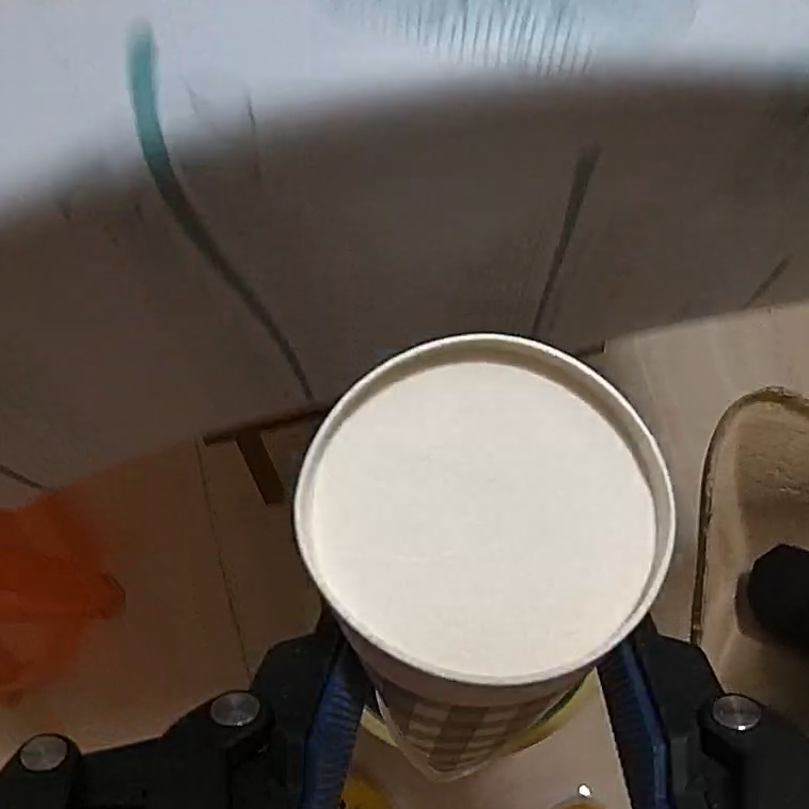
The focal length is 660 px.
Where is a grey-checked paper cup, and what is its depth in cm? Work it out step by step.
Pixel: (480, 497)
Edges: (392, 359), (579, 683)
Apparent span = √((579 − 392)² + (683 − 359)²) = 374 px
Real span ≈ 5.3 cm
Depth = focal length × real span ÷ apparent span = 660 × 5.3 ÷ 374 = 9.4 cm
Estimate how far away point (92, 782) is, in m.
0.065
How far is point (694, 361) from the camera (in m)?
0.824
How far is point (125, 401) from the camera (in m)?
0.185
